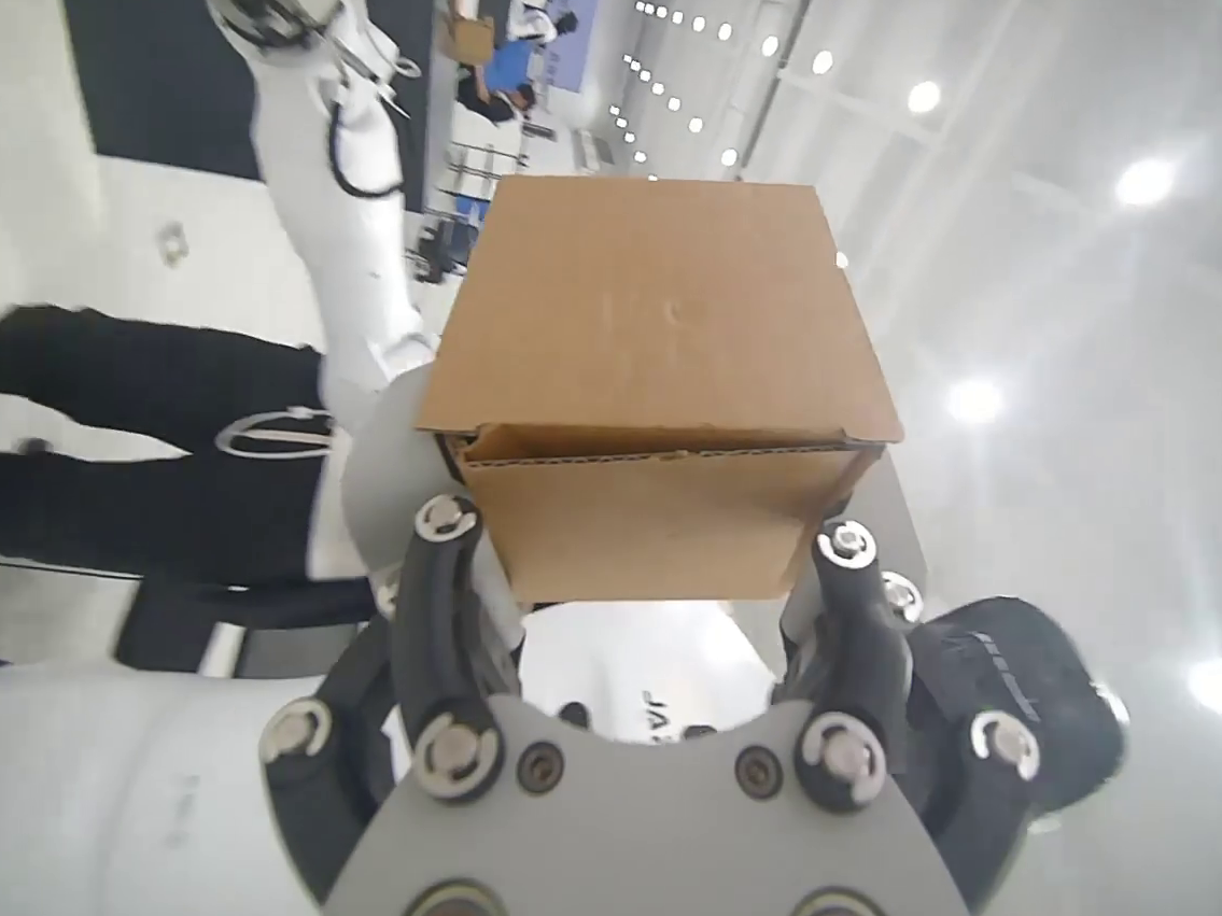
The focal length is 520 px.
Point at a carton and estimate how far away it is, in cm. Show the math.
Location: (656, 374)
Opposite edges: (426, 390), (888, 390)
Span in pixels = 888 - 426 = 462 px
Real span ~ 8.5 cm
Depth = focal length * real span / span in pixels = 520 * 8.5 / 462 = 9.6 cm
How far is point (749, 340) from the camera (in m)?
0.10
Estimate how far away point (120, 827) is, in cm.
24.9
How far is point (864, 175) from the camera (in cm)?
646.8
